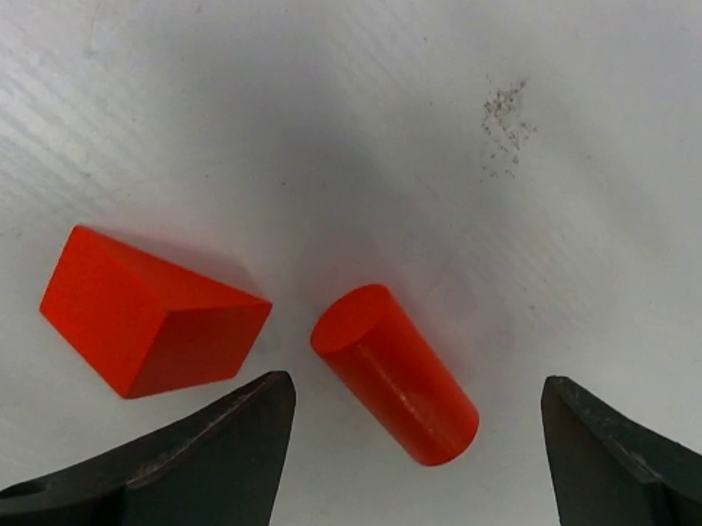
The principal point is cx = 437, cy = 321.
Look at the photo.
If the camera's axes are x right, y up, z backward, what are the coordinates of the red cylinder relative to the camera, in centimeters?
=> -1.0, -1.4, -14.2
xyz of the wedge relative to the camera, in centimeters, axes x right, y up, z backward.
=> -6.1, 0.2, -12.0
